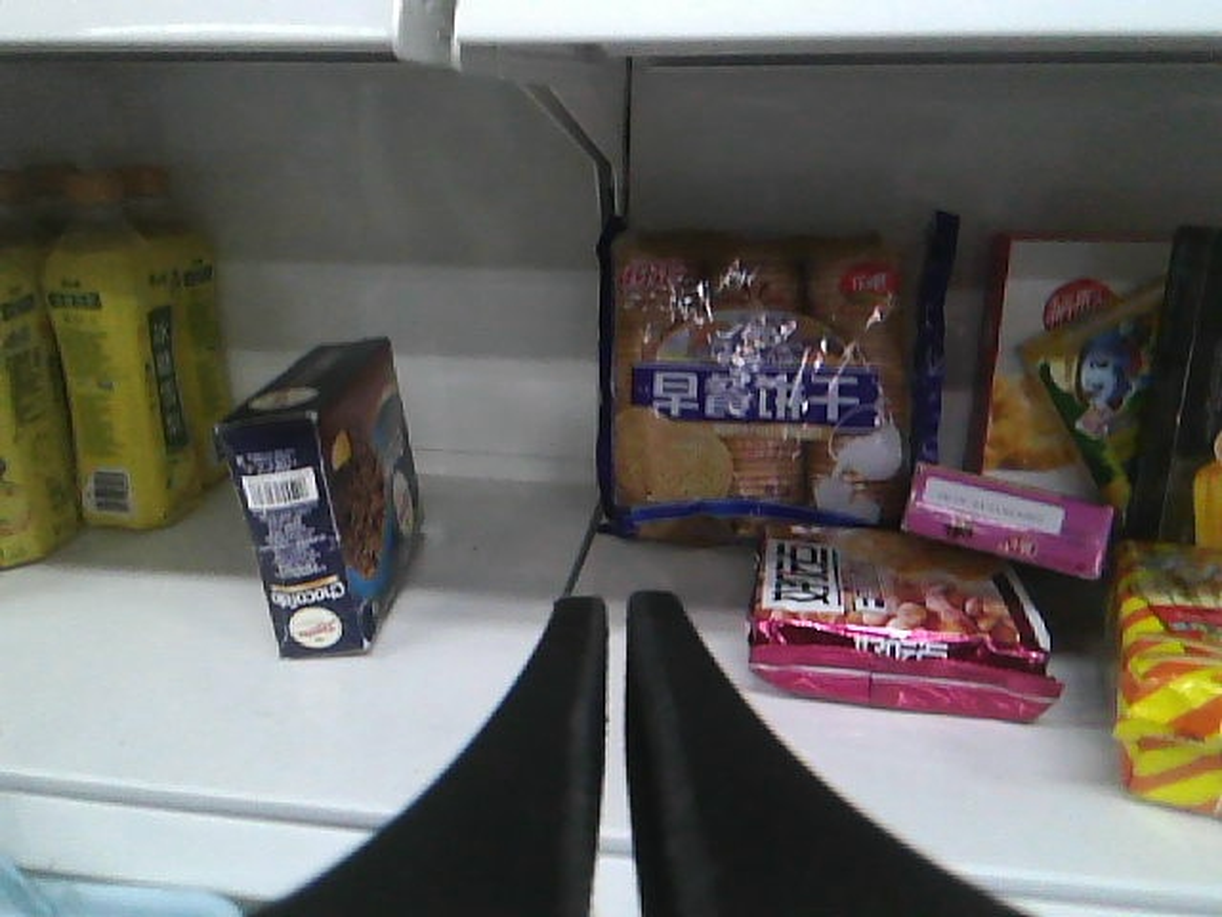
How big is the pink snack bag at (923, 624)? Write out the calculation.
Physical size ~ 11.6 cm
Endpoints: (755, 601), (1048, 641)
Apparent size = sqrt((1048 - 755)**2 + (641 - 601)**2) = 296 px
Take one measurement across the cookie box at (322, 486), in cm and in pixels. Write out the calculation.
Physical size ~ 15.3 cm
Endpoints: (297, 363), (357, 651)
Apparent size = sqrt((357 - 297)**2 + (651 - 363)**2) = 294 px
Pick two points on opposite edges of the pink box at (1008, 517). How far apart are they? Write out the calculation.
Physical size ~ 3.2 cm
Endpoints: (999, 554), (1016, 486)
Apparent size = sqrt((1016 - 999)**2 + (554 - 486)**2) = 70 px
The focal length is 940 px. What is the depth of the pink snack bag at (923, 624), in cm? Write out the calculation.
Distance = focal length * physical size / apparent size = 940 * 11.6 / 296 = 36.8 cm
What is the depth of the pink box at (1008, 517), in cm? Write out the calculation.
Distance = focal length * physical size / apparent size = 940 * 3.2 / 70 = 43.0 cm
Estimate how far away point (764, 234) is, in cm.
57.5
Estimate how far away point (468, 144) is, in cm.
59.9
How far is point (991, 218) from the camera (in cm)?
55.4
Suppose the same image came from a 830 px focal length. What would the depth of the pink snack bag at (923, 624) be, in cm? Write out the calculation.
Distance = focal length * physical size / apparent size = 830 * 11.6 / 296 = 32.5 cm
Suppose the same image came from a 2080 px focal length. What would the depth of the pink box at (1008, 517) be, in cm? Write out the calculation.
Distance = focal length * physical size / apparent size = 2080 * 3.2 / 70 = 95.1 cm
